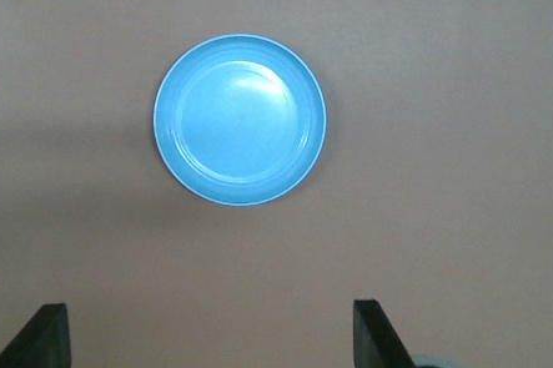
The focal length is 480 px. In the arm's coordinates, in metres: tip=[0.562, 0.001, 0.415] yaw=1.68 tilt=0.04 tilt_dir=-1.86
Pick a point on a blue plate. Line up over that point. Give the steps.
Blue plate: at (240, 107)
Where the gripper would land: (244, 146)
Error right in the picture ≈ -0.004 m
Error up in the picture ≈ 0.046 m
Picture right, in the arm's axes = (cos(yaw), sin(yaw)) = (cos(1.68), sin(1.68)) = (-0.109, 0.994)
Picture up, in the arm's axes = (-sin(yaw), cos(yaw)) = (-0.994, -0.109)
Move = error right × picture right + error up × picture up = -0.004 × (-0.109, 0.994) + 0.046 × (-0.994, -0.109) = (-0.045, -0.009) m
Goal = tip + move = (0.562, 0.001) + (-0.045, -0.009) = (0.517, -0.008) m
Length of the move = √((-0.045)² + (-0.009)²) = 0.046 m
Already lined up (within 0.02 m)? 0.046 ≥ 0.02, so no
